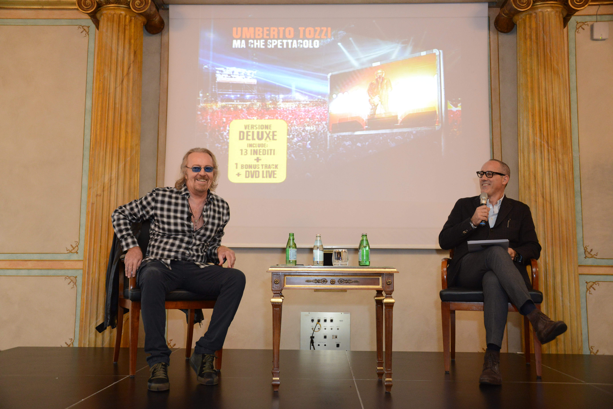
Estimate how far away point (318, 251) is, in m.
2.543
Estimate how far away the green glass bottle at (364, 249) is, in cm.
266.6
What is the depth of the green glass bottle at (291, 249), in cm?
264.8
